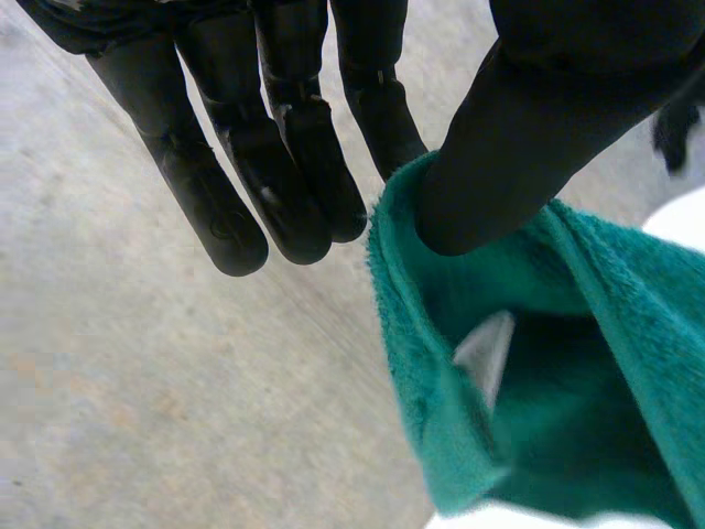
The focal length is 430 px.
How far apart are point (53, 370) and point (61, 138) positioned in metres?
0.362

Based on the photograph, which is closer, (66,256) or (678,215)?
(66,256)

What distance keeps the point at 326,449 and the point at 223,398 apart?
174mm

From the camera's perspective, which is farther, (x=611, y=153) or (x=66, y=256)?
(x=611, y=153)

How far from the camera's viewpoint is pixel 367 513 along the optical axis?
641 mm

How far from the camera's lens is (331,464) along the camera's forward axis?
0.649 m

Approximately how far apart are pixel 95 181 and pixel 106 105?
5.31 inches

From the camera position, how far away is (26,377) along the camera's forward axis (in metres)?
0.602

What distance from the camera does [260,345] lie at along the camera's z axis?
67.4cm

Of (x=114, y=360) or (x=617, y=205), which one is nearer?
(x=114, y=360)

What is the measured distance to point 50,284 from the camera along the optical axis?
63.5 centimetres

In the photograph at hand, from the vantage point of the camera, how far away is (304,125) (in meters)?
0.137

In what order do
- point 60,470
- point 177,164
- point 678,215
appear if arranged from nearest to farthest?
point 177,164
point 60,470
point 678,215

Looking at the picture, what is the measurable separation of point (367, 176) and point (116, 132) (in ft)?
1.397

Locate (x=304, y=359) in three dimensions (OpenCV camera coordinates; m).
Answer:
(-0.077, 0.144, 0.681)

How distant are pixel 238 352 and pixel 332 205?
0.578m

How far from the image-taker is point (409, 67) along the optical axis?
86.5 centimetres

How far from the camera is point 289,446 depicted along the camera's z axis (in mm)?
645

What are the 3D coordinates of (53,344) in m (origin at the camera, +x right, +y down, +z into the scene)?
(-0.433, 0.110, 0.618)

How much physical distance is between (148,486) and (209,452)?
91 mm

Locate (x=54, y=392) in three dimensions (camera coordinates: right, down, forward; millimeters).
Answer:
(-422, 176, 604)

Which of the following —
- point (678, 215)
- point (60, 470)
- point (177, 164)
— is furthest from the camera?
point (678, 215)

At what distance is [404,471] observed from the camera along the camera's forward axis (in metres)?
0.666
